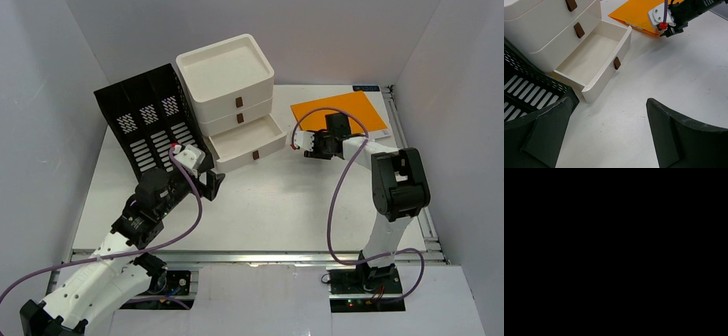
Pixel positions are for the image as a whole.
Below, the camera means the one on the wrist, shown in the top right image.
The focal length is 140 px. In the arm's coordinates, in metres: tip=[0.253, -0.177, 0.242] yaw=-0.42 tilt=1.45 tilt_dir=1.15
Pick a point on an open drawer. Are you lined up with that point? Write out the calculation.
Open drawer: pixel (591, 57)
Where the gripper would land, going straight down: (611, 140)
Error right in the image ≈ -0.075 m
Error up in the image ≈ 0.268 m
Image right, in the arm's axes = (cos(yaw), sin(yaw)) = (cos(-0.42), sin(-0.42)) = (0.913, -0.408)
Image up, in the arm's axes = (-sin(yaw), cos(yaw)) = (0.408, 0.913)
Move = error right · image right + error up · image up = -0.075 · (0.913, -0.408) + 0.268 · (0.408, 0.913) = (0.041, 0.275) m
Target = tip + move = (0.253, -0.177) + (0.041, 0.275) = (0.294, 0.098) m
Distance to move = √(0.041² + 0.275²) = 0.278 m
Lined up (within 0.02 m)? 0.278 ≥ 0.02, so no
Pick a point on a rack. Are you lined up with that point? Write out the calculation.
Rack: pixel (525, 91)
Where the gripper would land, going straight down: (611, 140)
Error right in the image ≈ -0.266 m
Error up in the image ≈ 0.137 m
Image right, in the arm's axes = (cos(yaw), sin(yaw)) = (cos(-0.42), sin(-0.42)) = (0.913, -0.408)
Image up, in the arm's axes = (-sin(yaw), cos(yaw)) = (0.408, 0.913)
Move = error right · image right + error up · image up = -0.266 · (0.913, -0.408) + 0.137 · (0.408, 0.913) = (-0.187, 0.234) m
Target = tip + move = (0.253, -0.177) + (-0.187, 0.234) = (0.066, 0.057) m
Distance to move = √((-0.187)² + 0.234²) = 0.300 m
Lined up (within 0.02 m)? 0.300 ≥ 0.02, so no
